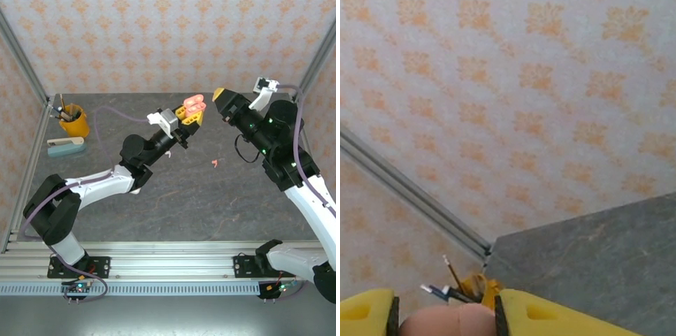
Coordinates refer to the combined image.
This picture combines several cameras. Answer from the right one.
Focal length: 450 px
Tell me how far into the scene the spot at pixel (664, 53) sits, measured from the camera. That's 55.8 centimeters.
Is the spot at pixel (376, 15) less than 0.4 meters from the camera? no
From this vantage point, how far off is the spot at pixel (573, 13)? 54.9 centimeters, roughly.
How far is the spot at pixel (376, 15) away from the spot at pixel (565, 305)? 53.5 centimeters
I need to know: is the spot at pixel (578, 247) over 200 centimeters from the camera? no
